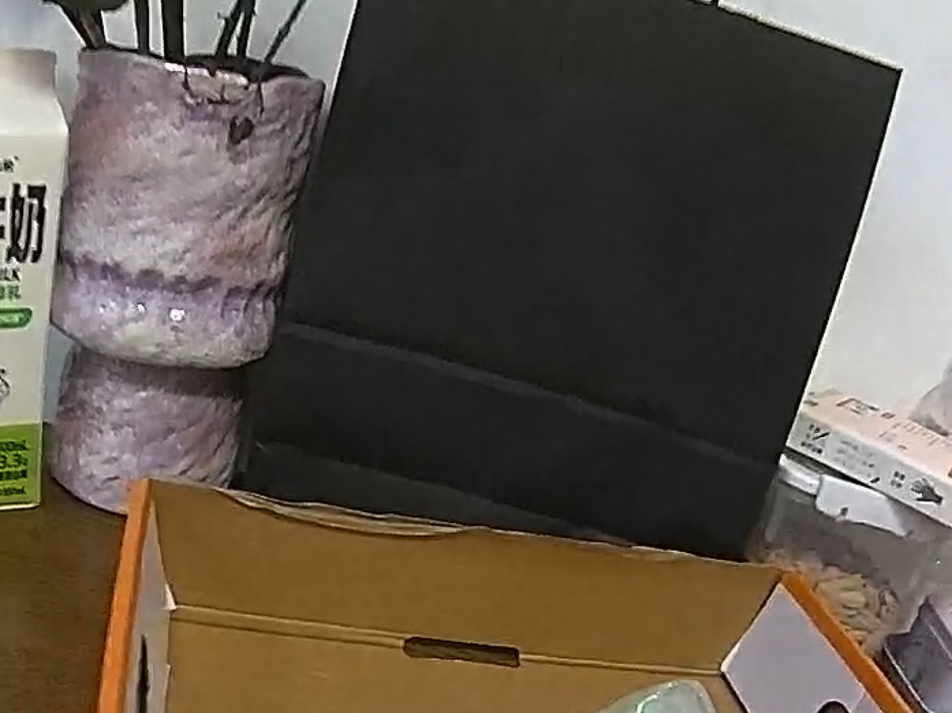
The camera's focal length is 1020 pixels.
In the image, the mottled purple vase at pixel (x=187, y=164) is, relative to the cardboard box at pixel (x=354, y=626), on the left.
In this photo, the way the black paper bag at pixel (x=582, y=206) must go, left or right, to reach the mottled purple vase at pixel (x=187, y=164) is left.
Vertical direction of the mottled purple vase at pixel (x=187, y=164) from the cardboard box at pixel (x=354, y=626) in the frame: up
